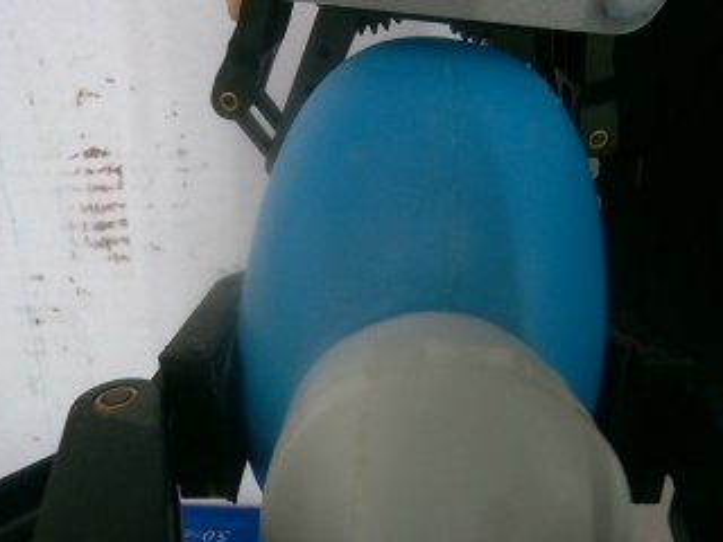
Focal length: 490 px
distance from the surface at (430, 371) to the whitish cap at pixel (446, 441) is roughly 0.7 cm
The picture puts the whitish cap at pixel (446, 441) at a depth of 4.8 cm.
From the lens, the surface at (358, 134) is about 6.8 cm away.
